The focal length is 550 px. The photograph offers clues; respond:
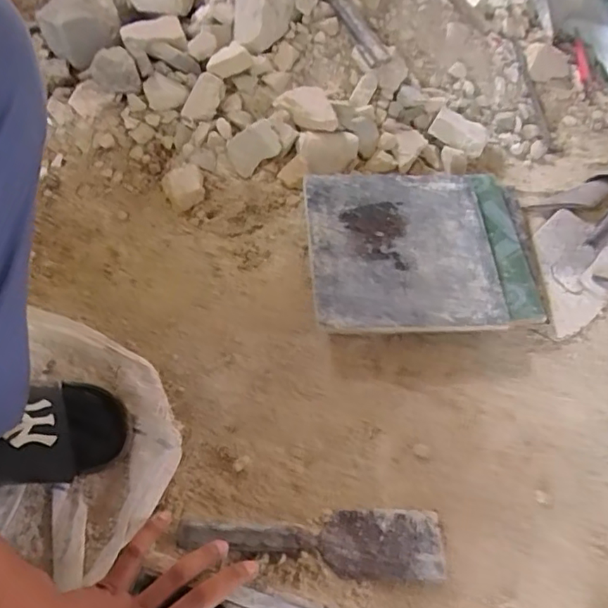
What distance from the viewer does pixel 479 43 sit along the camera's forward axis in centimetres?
102.6

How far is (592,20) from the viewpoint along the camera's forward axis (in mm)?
1217

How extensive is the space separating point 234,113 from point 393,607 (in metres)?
0.71

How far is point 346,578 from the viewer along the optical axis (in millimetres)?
554

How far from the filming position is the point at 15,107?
12.99 inches

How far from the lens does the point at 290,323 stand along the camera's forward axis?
0.73 meters

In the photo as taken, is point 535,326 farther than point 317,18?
No

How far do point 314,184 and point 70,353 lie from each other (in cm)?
40.2

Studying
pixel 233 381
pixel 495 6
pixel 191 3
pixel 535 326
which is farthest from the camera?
pixel 495 6

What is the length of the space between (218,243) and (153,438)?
304 millimetres

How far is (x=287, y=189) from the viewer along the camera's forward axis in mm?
856

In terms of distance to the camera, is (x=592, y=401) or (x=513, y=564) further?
(x=592, y=401)

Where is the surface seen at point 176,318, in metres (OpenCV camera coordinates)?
(-0.165, 0.019, 0.712)

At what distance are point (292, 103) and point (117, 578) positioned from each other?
710 millimetres

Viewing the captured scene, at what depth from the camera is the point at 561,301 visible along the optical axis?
0.80 meters

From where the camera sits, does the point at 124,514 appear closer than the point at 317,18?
Yes

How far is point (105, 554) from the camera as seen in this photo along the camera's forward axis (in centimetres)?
54.4

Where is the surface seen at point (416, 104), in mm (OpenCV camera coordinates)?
(191, -338, 935)

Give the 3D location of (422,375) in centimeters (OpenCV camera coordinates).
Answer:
(15.2, 9.2, 70.9)

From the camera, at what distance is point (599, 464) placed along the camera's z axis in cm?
65.5

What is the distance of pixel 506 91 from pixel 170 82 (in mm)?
605

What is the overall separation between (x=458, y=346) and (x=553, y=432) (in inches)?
6.09

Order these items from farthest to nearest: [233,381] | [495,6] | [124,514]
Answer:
[495,6]
[233,381]
[124,514]
